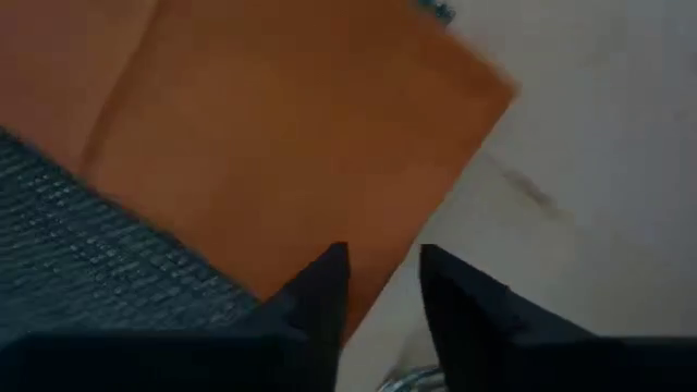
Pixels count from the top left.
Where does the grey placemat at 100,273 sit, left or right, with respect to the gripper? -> left
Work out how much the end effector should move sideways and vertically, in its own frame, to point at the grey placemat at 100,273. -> left: 4.9 in, down: 1.3 in
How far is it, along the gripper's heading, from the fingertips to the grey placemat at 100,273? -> 1.6 in
